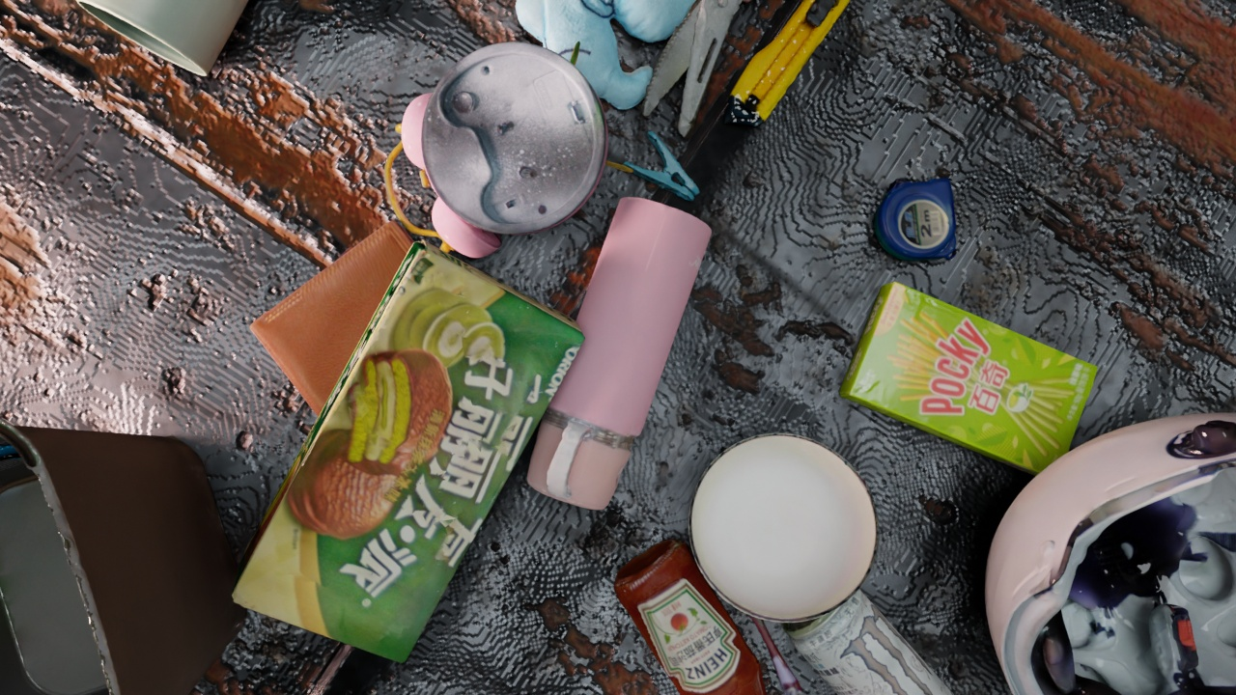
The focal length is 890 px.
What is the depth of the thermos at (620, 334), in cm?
57.0
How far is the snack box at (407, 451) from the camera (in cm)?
54.9
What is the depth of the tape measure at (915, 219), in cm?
61.4
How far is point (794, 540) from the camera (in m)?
0.542
